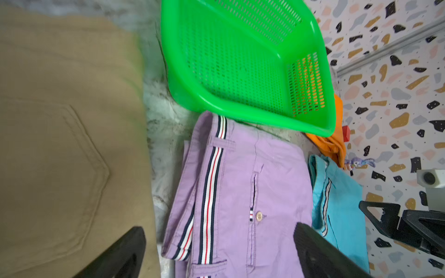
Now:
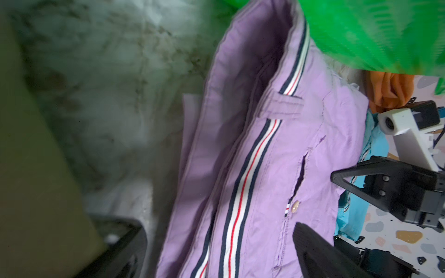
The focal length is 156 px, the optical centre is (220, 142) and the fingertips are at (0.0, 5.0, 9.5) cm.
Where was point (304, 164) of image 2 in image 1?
[255, 182]
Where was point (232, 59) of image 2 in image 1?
[200, 128]
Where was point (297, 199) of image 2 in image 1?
[259, 210]
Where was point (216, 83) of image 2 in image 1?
[195, 136]
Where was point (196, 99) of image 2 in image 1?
[188, 142]
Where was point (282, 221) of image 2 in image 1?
[249, 223]
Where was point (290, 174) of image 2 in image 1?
[246, 187]
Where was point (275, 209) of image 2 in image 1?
[239, 207]
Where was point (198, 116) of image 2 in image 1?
[188, 148]
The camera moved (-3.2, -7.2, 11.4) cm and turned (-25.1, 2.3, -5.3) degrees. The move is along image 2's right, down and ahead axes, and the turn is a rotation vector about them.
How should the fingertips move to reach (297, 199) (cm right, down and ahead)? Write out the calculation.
Same point in image 1: (259, 210)
Lens distortion: small
With the camera's turn undone = (259, 210) rotated by (25.1, -2.3, 5.3) degrees = (246, 140)
Parallax in y = 140 - 199 = -59 px
Pixels from centre = 140 - 142 = -2 px
Depth = (focal length * move down - pixels from centre * move ahead) / parallax = (156 * (-7.2) - (-2) * 11.4) / (-59) = (-1123.2 - (-22.8)) / (-59) = -1100.4 / (-59) = 18.7 cm
Right of the camera ~ 9.3 cm
Down from the camera ~ 6.4 cm
From the fingertips = (right, down, depth) - fingertips = (9.3, 6.4, 18.7) - (0.0, 5.0, 9.5) = (9.3, 1.4, 9.2) cm
Is that point where the fingertips would close? no
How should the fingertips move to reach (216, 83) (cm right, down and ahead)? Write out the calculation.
Same point in image 1: (195, 136)
Lens distortion: small, but non-square pixels can throw off triangulation
Estimated depth ~ 8.3 cm
Right of the camera ~ -0.2 cm
Down from the camera ~ -2.9 cm
From the fingertips = (right, down, depth) - fingertips = (-0.2, -2.9, 8.3) - (0.0, 5.0, 9.5) = (-0.2, -7.9, -1.2) cm
Is that point where the fingertips would close? no
